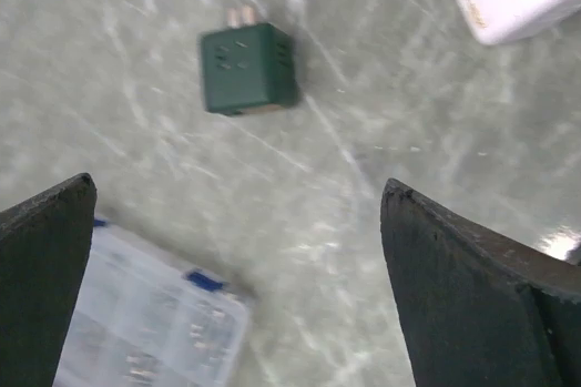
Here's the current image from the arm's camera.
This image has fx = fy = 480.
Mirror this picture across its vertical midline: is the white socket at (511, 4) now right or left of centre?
left
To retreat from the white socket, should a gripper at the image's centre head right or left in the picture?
left
